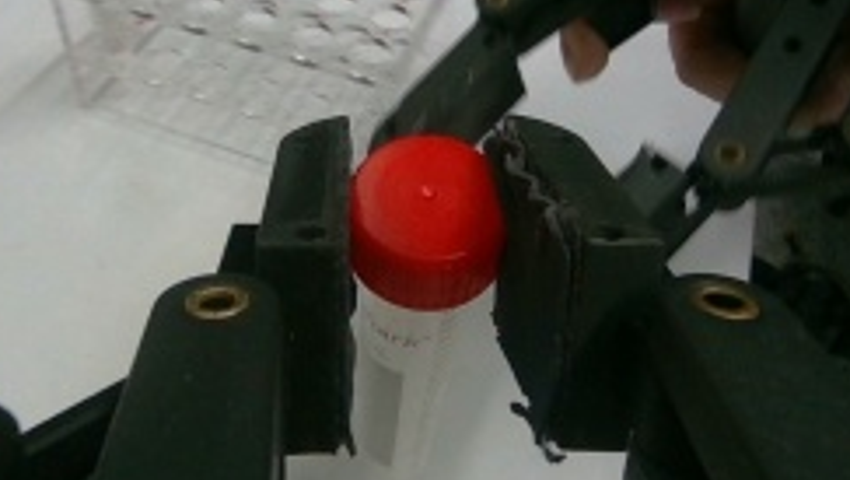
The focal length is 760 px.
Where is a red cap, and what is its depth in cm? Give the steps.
Position in the image: (421, 208)
Opposite edges: (426, 138), (426, 310)
Span in pixels = 310 - 138 = 172 px
Physical span ~ 2.0 cm
Depth = focal length * physical span / span in pixels = 760 * 2.0 / 172 = 8.8 cm
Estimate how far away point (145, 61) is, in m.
0.324
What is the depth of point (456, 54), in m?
0.166
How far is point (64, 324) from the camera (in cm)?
28.2
